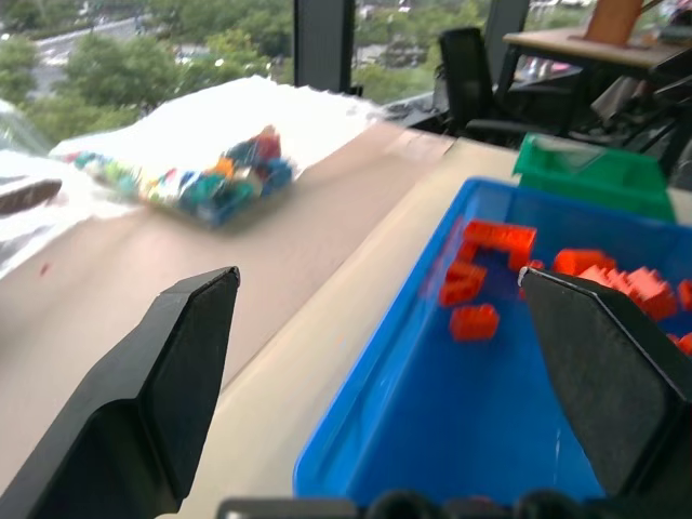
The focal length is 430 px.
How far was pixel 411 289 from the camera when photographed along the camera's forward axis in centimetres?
26.8

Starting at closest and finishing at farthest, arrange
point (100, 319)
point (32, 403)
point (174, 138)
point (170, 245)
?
point (32, 403) < point (100, 319) < point (170, 245) < point (174, 138)

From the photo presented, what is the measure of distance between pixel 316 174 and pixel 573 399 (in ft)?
1.594

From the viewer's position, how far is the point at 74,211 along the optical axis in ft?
1.251

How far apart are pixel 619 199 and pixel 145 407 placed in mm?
433

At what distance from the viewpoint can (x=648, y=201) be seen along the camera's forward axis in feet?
1.232

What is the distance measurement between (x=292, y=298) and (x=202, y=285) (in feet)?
0.884

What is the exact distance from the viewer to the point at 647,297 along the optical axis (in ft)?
1.065

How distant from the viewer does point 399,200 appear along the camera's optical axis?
49.4 cm

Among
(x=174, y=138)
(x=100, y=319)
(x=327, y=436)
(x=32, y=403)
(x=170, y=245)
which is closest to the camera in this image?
(x=327, y=436)

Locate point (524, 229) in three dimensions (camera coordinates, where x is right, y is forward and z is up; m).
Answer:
(0.159, 0.381, 0.030)

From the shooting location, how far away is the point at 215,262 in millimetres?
375

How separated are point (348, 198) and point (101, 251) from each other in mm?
257

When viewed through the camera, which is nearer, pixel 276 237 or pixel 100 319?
pixel 100 319

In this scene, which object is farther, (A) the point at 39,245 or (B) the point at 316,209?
(B) the point at 316,209

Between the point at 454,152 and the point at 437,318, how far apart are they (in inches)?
14.77

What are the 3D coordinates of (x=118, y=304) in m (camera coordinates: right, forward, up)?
(-0.175, 0.324, -0.032)

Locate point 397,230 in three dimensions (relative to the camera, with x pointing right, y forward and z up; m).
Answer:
(0.051, 0.438, 0.033)

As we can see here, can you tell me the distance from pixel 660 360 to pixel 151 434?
0.074 meters

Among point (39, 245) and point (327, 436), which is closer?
point (327, 436)

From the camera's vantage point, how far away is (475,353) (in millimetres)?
298

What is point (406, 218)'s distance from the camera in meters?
0.460

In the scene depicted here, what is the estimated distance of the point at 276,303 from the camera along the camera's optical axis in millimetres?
341
